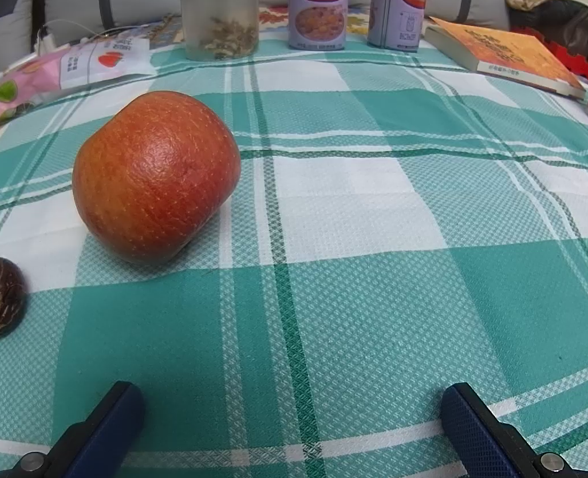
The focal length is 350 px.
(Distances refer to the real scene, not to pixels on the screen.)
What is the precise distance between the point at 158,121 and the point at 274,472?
0.389ft

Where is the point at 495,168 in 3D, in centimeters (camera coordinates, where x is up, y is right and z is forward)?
(4.9, 12.8, 19.8)

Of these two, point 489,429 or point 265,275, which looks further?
point 265,275

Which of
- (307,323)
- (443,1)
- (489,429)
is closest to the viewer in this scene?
(489,429)

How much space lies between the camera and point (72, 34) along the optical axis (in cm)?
83.4

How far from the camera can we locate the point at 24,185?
194 millimetres

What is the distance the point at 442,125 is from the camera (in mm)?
232

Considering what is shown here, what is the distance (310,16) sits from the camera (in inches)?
12.39

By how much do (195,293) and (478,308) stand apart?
4.48 inches

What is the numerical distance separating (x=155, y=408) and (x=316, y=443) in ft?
0.18

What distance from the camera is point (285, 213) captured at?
163mm

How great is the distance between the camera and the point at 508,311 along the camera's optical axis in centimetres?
12.6

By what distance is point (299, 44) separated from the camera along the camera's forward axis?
0.34 metres

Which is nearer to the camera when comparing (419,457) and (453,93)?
(419,457)

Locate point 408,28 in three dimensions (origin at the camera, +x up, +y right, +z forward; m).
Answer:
(0.246, 0.129, 0.340)

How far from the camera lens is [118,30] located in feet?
2.88

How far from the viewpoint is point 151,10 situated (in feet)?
2.88

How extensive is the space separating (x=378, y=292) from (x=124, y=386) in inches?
3.84

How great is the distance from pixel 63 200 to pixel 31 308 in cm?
7.7

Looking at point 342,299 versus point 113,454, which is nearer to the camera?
point 113,454

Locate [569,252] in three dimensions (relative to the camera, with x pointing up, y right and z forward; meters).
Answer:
(-0.002, 0.150, 0.151)

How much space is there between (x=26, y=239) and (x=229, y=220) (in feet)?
0.39

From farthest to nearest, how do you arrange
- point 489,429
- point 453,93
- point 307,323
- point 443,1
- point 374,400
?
1. point 443,1
2. point 453,93
3. point 307,323
4. point 374,400
5. point 489,429
